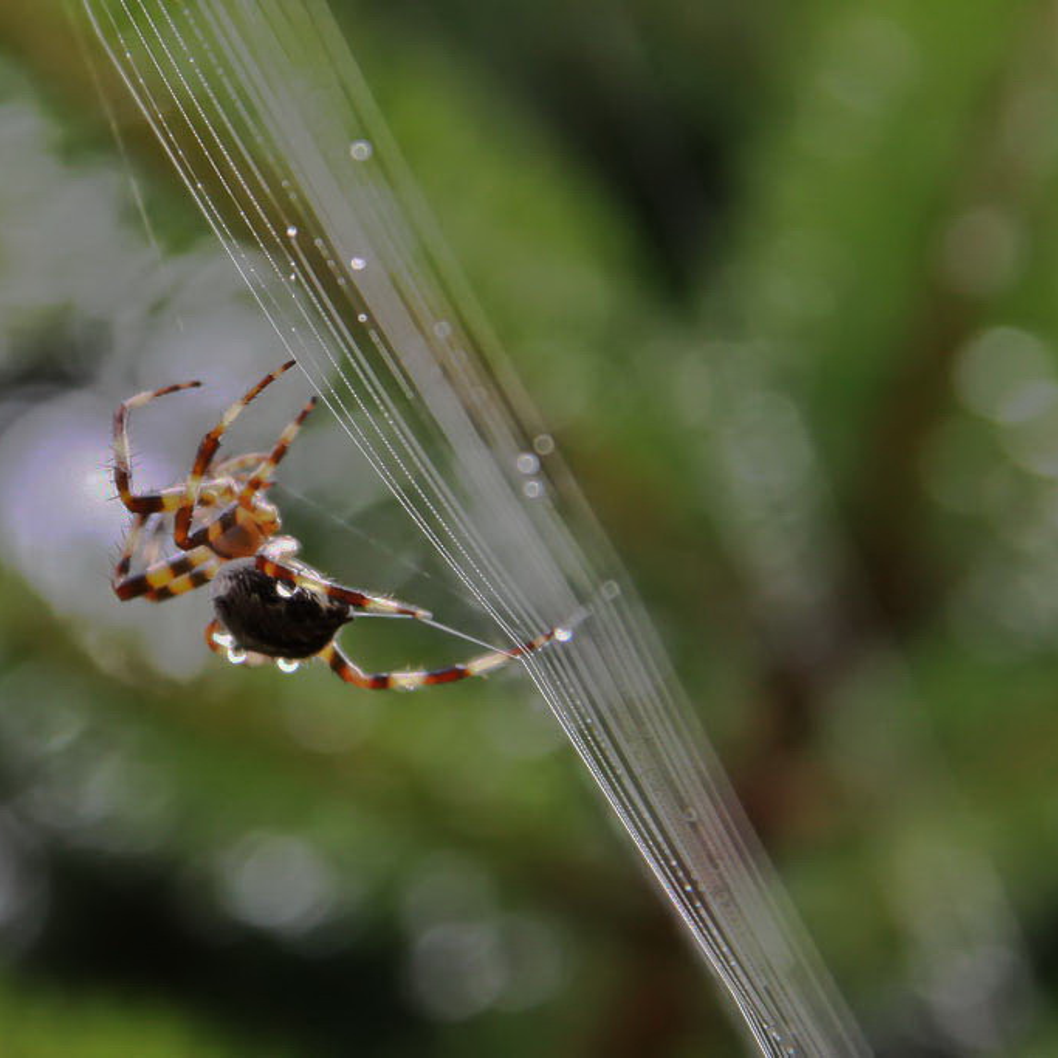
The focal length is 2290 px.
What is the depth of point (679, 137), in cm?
14.0
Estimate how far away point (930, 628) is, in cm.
10.6
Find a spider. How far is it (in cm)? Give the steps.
Location: (254, 559)
Opposite edges: (112, 446), (454, 680)
Size in pixels = √((454 - 112)² + (680 - 446)²) = 414 px
Real size ≈ 2.1 cm
Distance = focal length · real size / size in pixels = 2290 · 2.1 / 414 = 11.6 cm
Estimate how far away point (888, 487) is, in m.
0.103
